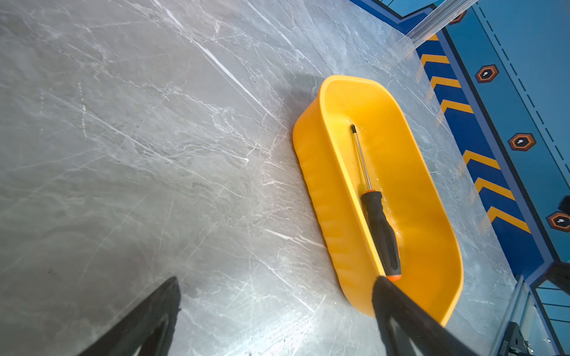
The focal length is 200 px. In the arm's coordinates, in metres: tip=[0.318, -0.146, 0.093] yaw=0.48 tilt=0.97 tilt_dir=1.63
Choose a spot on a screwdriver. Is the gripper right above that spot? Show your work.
Screwdriver: pixel (383, 234)
Where the gripper would land: (225, 279)
Offset right in the image ~ 0.177 m
Offset up in the image ~ 0.040 m
Image right, in the arm's axes = (cos(yaw), sin(yaw)) = (cos(0.48), sin(0.48)) = (0.887, 0.462)
Image up, in the arm's axes = (-sin(yaw), cos(yaw)) = (-0.462, 0.887)
Move = offset right * image right + offset up * image up = 0.177 * (0.887, 0.462) + 0.040 * (-0.462, 0.887) = (0.139, 0.117) m
Target = tip + move = (0.318, -0.146) + (0.139, 0.117) = (0.457, -0.029) m
Distance to move = sqrt(0.139**2 + 0.117**2) = 0.182 m
Lined up (within 0.02 m)? 0.182 >= 0.02, so no
